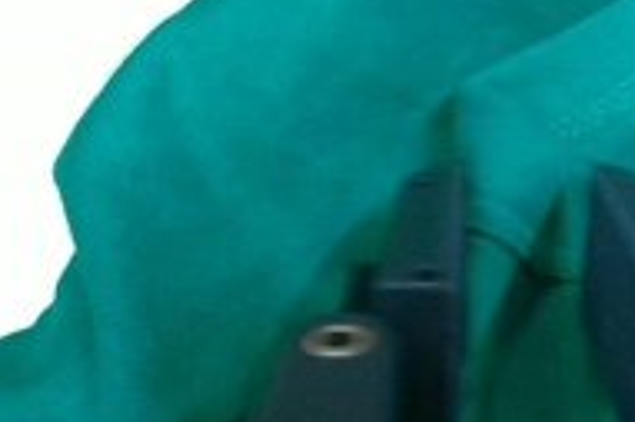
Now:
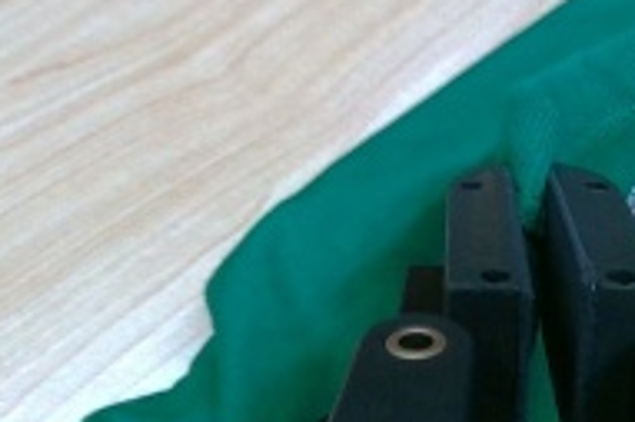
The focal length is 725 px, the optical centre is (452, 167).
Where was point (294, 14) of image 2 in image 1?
out of view
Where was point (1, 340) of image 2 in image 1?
out of view
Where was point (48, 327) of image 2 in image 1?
out of view
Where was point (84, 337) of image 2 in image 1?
out of view
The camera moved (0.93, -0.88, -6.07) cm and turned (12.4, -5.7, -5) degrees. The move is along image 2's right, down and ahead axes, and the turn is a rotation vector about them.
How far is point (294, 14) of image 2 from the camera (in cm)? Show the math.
Match in image 1: out of view, so can't triangulate
Estimated depth ≈ 24.5 cm
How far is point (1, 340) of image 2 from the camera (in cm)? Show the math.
Match in image 1: out of view, so can't triangulate
Estimated depth ≈ 18.1 cm
